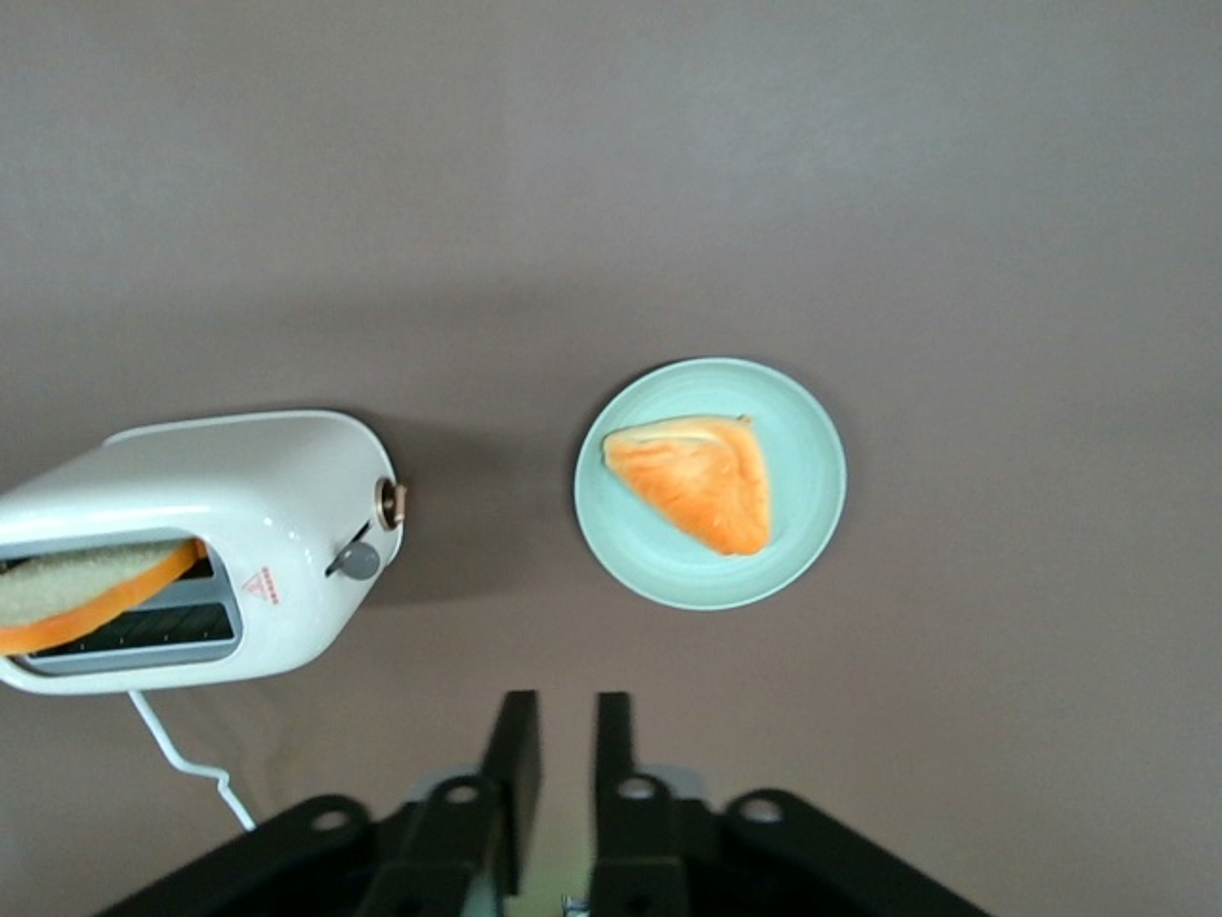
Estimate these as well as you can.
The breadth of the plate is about 202 millimeters.
